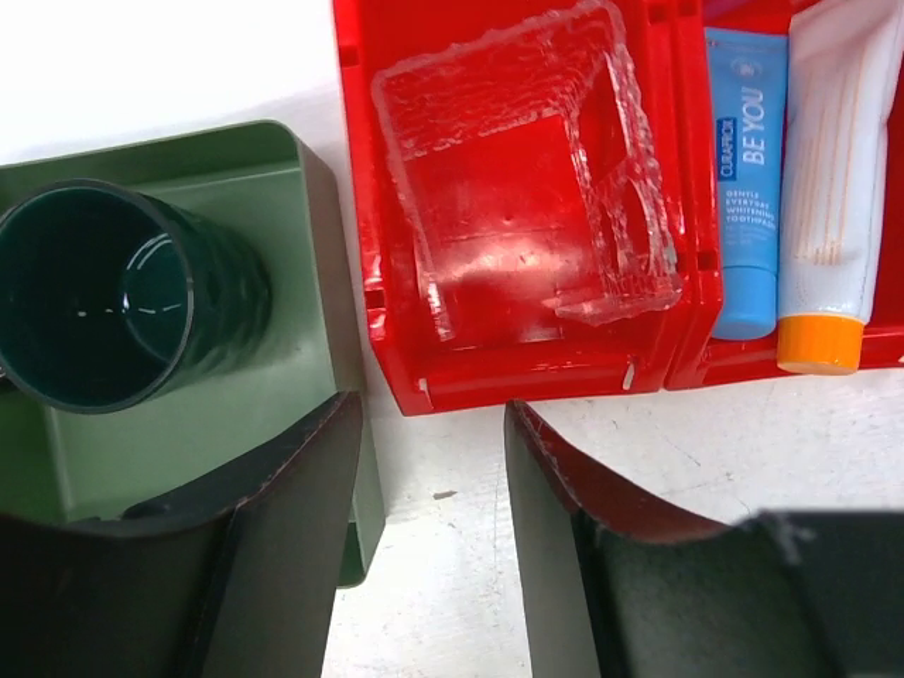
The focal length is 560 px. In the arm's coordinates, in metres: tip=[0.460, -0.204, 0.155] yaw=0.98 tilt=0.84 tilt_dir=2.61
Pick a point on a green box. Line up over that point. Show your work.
Green box: pixel (71, 466)
Where the gripper would land: (453, 374)
Offset right in the image ~ -0.215 m
Offset up in the image ~ -0.061 m
Image right, in the arm's axes = (cos(yaw), sin(yaw)) = (cos(0.98), sin(0.98)) = (0.557, 0.830)
Image up, in the arm's axes = (-sin(yaw), cos(yaw)) = (-0.830, 0.557)
Move = offset right * image right + offset up * image up = -0.215 * (0.557, 0.830) + (-0.061) * (-0.830, 0.557) = (-0.069, -0.212) m
New position = tip + move = (0.460, -0.204) + (-0.069, -0.212) = (0.391, -0.416) m
Distance to move = sqrt((-0.069)**2 + (-0.212)**2) = 0.223 m
Already lined up (within 0.02 m)? 0.223 >= 0.02, so no
